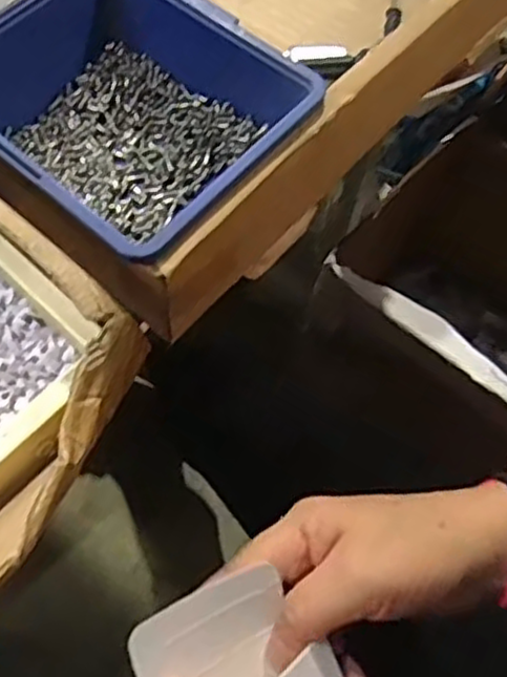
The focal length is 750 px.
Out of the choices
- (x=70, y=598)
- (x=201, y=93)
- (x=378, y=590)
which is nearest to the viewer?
(x=378, y=590)

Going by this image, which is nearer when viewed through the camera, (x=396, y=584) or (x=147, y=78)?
(x=396, y=584)

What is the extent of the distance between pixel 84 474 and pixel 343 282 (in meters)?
0.471

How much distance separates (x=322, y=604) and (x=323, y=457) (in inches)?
24.56

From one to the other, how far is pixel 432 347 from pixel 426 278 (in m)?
0.350

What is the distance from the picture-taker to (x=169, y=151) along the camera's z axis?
34.8cm

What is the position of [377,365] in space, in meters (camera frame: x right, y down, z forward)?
(0.134, 0.025, 0.868)

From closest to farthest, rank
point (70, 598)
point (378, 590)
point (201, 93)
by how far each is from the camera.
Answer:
point (378, 590), point (201, 93), point (70, 598)

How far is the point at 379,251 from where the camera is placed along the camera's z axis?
43.02 inches

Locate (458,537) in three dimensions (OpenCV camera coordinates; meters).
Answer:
(0.080, 0.077, 0.329)

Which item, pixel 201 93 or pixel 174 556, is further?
pixel 174 556

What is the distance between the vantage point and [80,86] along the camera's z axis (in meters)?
0.358

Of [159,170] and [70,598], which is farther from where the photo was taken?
[70,598]

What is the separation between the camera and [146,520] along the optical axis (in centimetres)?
104.3

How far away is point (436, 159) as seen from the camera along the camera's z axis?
2.979ft

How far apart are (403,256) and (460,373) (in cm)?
35.7

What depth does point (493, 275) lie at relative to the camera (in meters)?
1.027

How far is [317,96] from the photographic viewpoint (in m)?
0.311

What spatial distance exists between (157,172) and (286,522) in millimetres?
166

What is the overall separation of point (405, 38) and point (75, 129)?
0.536ft

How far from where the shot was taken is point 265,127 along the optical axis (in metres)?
0.337

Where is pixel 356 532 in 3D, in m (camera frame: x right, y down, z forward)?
(0.040, 0.077, 0.329)

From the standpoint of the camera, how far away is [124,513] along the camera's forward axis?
1.042m
